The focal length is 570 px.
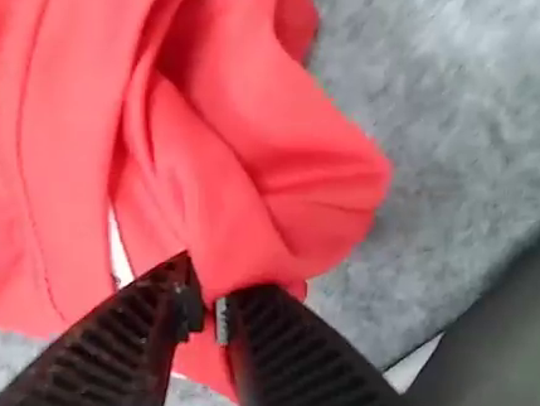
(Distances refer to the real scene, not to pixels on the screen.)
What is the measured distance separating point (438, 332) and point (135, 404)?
13.3 centimetres

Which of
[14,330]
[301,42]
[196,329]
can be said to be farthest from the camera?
[14,330]

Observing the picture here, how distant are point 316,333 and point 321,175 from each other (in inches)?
1.95

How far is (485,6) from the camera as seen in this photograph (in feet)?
0.47

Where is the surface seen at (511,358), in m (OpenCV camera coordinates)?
(0.061, 0.040, 0.150)

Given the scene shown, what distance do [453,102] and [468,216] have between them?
1.44 inches

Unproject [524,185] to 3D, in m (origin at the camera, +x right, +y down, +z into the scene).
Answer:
(0.072, -0.005, 0.167)

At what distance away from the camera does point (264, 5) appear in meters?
0.13

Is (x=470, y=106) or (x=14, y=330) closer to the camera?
(x=470, y=106)

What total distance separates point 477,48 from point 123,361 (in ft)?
0.38

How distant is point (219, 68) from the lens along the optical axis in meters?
0.14

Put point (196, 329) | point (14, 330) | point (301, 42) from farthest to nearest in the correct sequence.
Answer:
point (14, 330) > point (301, 42) > point (196, 329)

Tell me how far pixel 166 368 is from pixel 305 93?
0.230 feet

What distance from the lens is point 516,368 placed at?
0.15 meters

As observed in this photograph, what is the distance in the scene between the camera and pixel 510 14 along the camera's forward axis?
144mm

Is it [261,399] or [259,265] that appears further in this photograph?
[259,265]

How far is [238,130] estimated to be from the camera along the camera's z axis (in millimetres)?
140

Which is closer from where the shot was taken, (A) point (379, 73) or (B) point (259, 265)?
(B) point (259, 265)

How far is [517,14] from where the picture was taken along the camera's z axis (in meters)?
0.14

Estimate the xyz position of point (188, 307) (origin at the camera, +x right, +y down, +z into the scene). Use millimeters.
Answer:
(-17, 22, 119)

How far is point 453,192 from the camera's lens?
0.17 meters

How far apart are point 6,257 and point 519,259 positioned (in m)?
0.16

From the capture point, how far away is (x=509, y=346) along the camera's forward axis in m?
0.15
